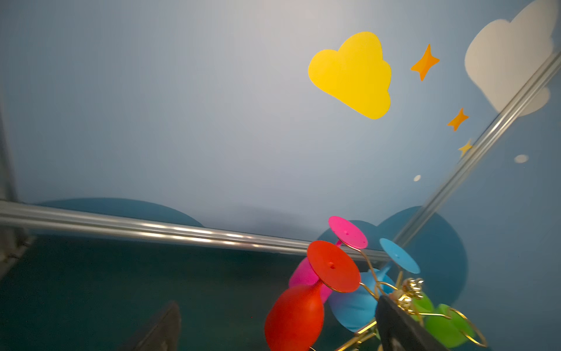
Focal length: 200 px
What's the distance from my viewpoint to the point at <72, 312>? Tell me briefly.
34.0 cm, roughly.
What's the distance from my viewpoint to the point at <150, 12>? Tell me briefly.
30.3 cm, roughly.
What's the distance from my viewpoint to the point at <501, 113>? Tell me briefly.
64.5 cm, roughly.
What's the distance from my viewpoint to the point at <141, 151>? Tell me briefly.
40.5 cm, roughly.
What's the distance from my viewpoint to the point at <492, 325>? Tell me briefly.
60.7 cm, roughly.
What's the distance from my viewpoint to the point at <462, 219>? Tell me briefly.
71.3 cm, roughly.
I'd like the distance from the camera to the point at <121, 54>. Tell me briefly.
31.9 cm, roughly.
